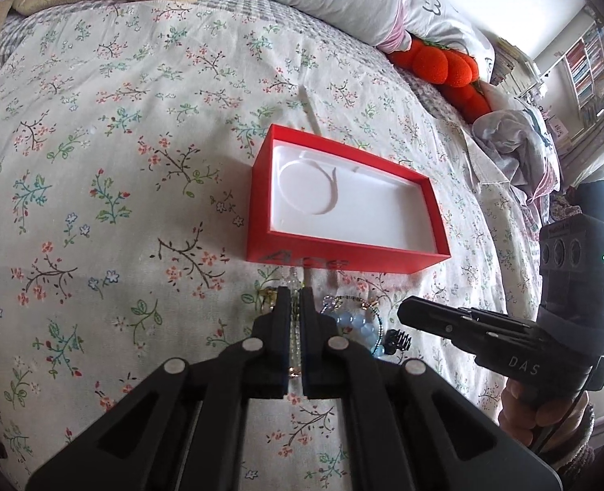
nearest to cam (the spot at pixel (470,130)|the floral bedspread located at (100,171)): the floral bedspread located at (100,171)
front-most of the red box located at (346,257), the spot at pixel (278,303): the spot at pixel (278,303)
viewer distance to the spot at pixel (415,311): 15.3cm
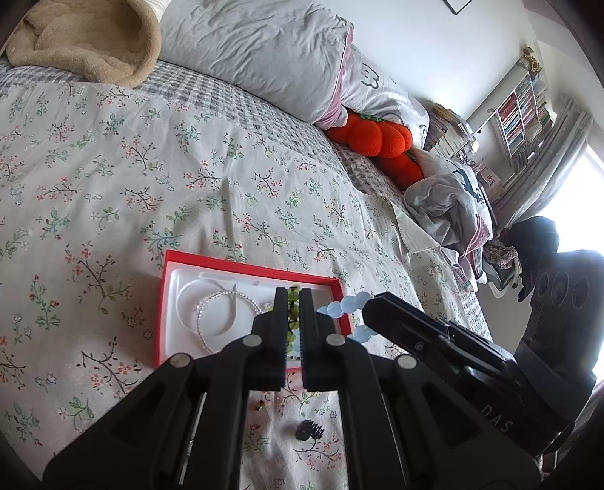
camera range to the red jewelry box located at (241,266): 19.5cm
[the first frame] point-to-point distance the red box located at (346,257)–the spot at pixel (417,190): 12.6cm
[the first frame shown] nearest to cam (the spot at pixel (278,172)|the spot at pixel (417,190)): the spot at pixel (278,172)
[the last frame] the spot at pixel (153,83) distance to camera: 30.0cm
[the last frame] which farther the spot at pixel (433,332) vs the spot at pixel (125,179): the spot at pixel (125,179)
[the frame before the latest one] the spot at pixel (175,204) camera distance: 16.8cm
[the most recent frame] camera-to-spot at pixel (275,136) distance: 44.1cm
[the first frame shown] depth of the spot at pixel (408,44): 53.0cm
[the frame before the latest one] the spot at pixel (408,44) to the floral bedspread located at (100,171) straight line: 83.6cm
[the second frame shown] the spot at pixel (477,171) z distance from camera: 141.5cm
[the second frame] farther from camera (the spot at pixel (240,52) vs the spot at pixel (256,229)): the spot at pixel (240,52)
